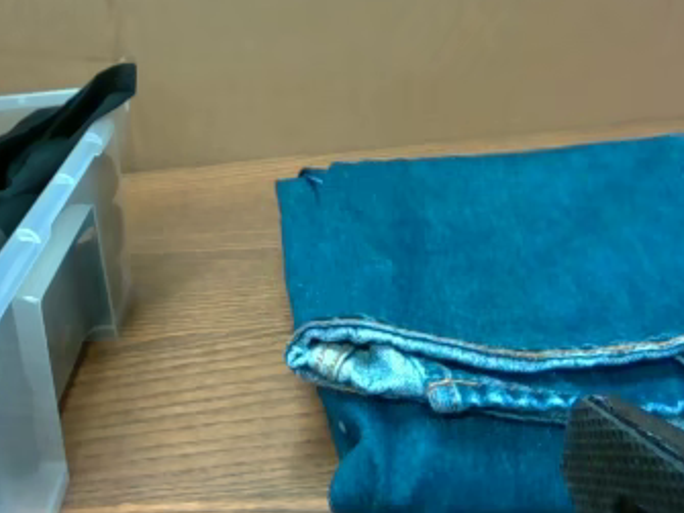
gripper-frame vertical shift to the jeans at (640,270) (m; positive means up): -0.108
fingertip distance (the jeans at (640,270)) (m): 0.308
